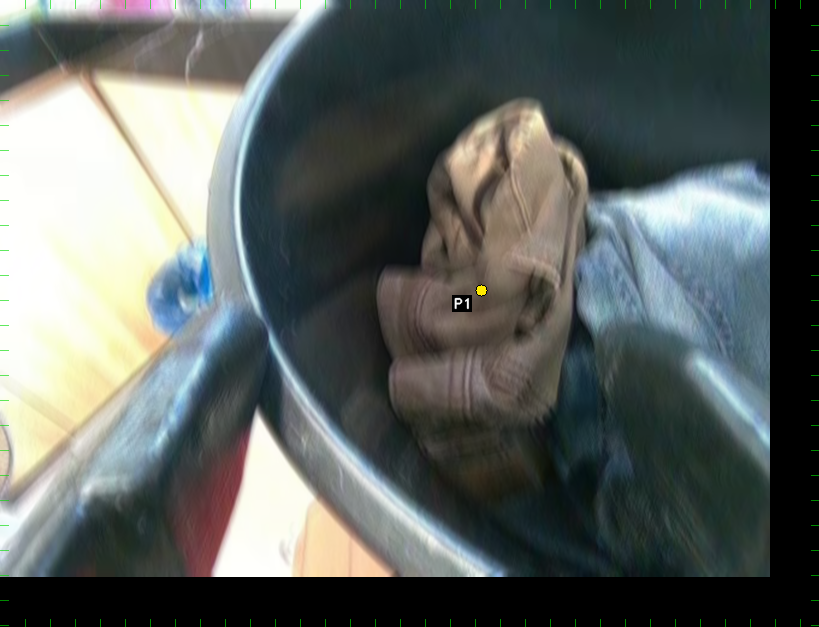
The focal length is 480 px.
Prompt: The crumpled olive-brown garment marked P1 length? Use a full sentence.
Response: In real life, the crumpled olive-brown garment marked P1 is about 18.8 centimeters long.

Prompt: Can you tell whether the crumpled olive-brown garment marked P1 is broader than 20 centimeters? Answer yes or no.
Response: no

